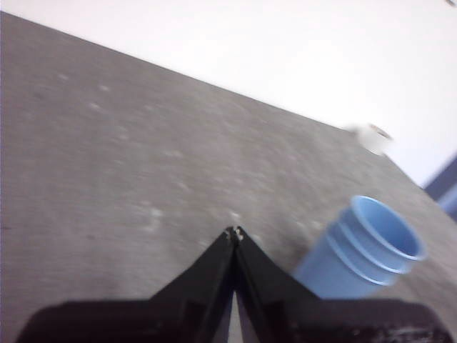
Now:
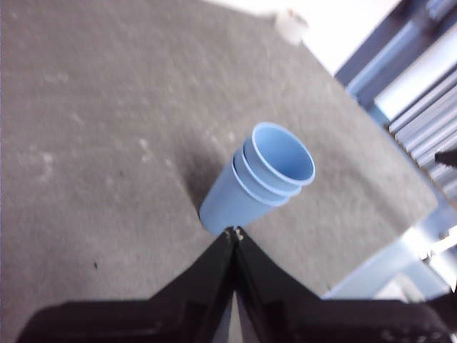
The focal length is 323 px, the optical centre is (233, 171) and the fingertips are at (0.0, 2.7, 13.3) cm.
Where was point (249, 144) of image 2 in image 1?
[350, 214]
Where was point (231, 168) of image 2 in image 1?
[327, 240]
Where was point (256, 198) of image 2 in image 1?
[359, 271]
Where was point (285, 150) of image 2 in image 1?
[390, 225]
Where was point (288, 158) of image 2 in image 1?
[394, 233]
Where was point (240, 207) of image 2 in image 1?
[338, 283]
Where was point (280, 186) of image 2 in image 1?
[388, 258]
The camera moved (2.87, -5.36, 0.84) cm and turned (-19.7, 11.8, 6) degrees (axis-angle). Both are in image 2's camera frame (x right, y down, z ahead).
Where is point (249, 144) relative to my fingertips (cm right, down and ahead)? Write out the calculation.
In image 1: (350, 214)
Lens distortion: small
Without the rotation = (350, 214) rotated by (19.7, -11.8, -6) degrees = (278, 93)
Shift in y = 93 - 144 = -51 px
Pixels from centre = 93 - 171 = -78 px
Depth = (focal length × move down - pixels from centre × move ahead) / shift = (323 × (-5.36) - (-78) × 0.84) / (-51) = (-1731.28 - (-65.52)) / (-51) = -1665.76 / (-51) = 32.7 cm
Right of the camera = (x - centre x) × depth / focal length = (249 - 233) × 32.7 / 323 = 1.6 cm
Down from the camera = (y - centre y) × depth / focal length = (144 - 171) × 32.7 / 323 = -2.7 cm
From the fingertips = (right, down, depth) - fingertips = (1.6, -2.7, 32.7) - (0.0, 2.7, 13.3) = (1.6, -5.4, 19.4) cm
Between the fingers? no
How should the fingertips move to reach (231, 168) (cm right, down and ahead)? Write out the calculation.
In image 1: (327, 240)
Lens distortion: small
Without the rotation = (327, 240) rotated by (19.7, -11.8, -6) degrees = (258, 121)
Shift in y = 121 - 168 = -47 px
Pixels from centre = 121 - 171 = -50 px
Depth = (focal length × move down - pixels from centre × move ahead) / shift = (323 × (-5.36) - (-50) × 0.84) / (-47) = (-1731.28 - (-42)) / (-47) = -1689.28 / (-47) = 35.9 cm
Right of the camera = (x - centre x) × depth / focal length = (231 - 233) × 35.9 / 323 = -0.2 cm
Down from the camera = (y - centre y) × depth / focal length = (168 - 171) × 35.9 / 323 = -0.3 cm
From the fingertips = (right, down, depth) - fingertips = (-0.2, -0.3, 35.9) - (0.0, 2.7, 13.3) = (-0.2, -3.0, 22.6) cm
Between the fingers? no
